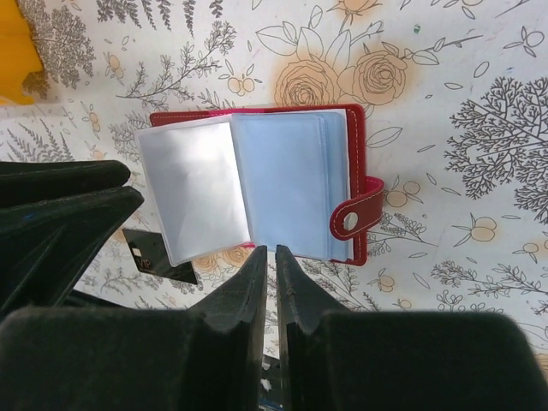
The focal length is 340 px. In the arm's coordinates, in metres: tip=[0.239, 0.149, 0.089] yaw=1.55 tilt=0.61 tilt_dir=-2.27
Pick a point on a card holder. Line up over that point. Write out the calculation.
Card holder: pixel (356, 214)
Going straight down, the gripper lands at: (326, 194)
Gap right in the picture ≈ 0.026 m
Gap up in the picture ≈ 0.007 m (as if seen from straight overhead; perspective puts the point's pixel below the landing spot)
Picture right, in the arm's axes = (cos(yaw), sin(yaw)) = (cos(1.55), sin(1.55)) = (0.021, 1.000)
Picture up, in the arm's axes = (-sin(yaw), cos(yaw)) = (-1.000, 0.021)
Move = gap right * picture right + gap up * picture up = 0.026 * (0.021, 1.000) + 0.007 * (-1.000, 0.021) = (-0.006, 0.026) m
New position = tip + move = (0.239, 0.149) + (-0.006, 0.026) = (0.233, 0.175) m
Length of the move = sqrt((-0.006)^2 + 0.026^2) = 0.027 m
Already lined up (within 0.02 m)? 0.027 >= 0.02, so no
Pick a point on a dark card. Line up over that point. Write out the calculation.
Dark card: pixel (147, 247)
Going straight down, the gripper lands at: (326, 194)
Gap right in the picture ≈ -0.183 m
Gap up in the picture ≈ -0.105 m
Picture right, in the arm's axes = (cos(yaw), sin(yaw)) = (cos(1.55), sin(1.55)) = (0.021, 1.000)
Picture up, in the arm's axes = (-sin(yaw), cos(yaw)) = (-1.000, 0.021)
Move = gap right * picture right + gap up * picture up = -0.183 * (0.021, 1.000) + (-0.105) * (-1.000, 0.021) = (0.101, -0.185) m
New position = tip + move = (0.239, 0.149) + (0.101, -0.185) = (0.340, -0.036) m
Length of the move = sqrt(0.101^2 + (-0.185)^2) = 0.211 m
Already lined up (within 0.02 m)? 0.211 >= 0.02, so no
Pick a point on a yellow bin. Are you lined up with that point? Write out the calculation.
Yellow bin: pixel (20, 60)
Going straight down, the gripper lands at: (326, 194)
Gap right in the picture ≈ -0.259 m
Gap up in the picture ≈ 0.066 m
Picture right, in the arm's axes = (cos(yaw), sin(yaw)) = (cos(1.55), sin(1.55)) = (0.021, 1.000)
Picture up, in the arm's axes = (-sin(yaw), cos(yaw)) = (-1.000, 0.021)
Move = gap right * picture right + gap up * picture up = -0.259 * (0.021, 1.000) + 0.066 * (-1.000, 0.021) = (-0.071, -0.258) m
New position = tip + move = (0.239, 0.149) + (-0.071, -0.258) = (0.168, -0.109) m
Length of the move = sqrt((-0.071)^2 + (-0.258)^2) = 0.268 m
Lined up (within 0.02 m)? 0.268 >= 0.02, so no
